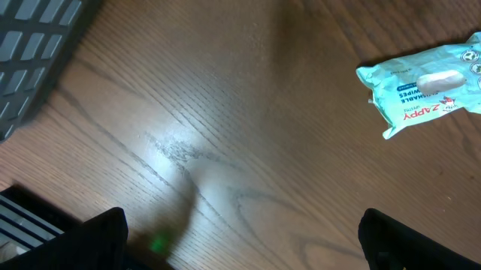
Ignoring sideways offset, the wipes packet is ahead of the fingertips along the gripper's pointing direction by 16.7 cm.
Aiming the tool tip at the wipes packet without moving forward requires 18.1 cm to the right and 1.3 cm up.
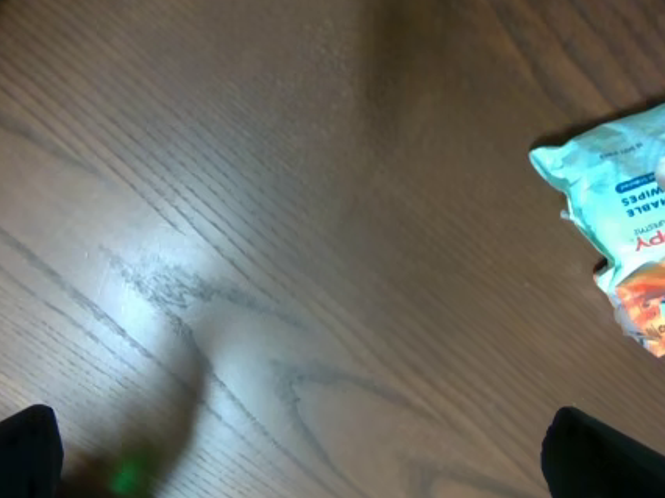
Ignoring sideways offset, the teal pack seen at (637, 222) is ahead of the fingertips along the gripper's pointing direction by 15.5 cm.
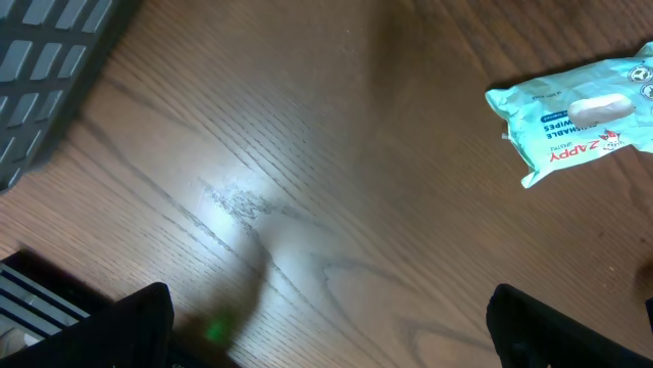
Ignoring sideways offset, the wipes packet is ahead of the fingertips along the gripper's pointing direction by 16.7 cm.
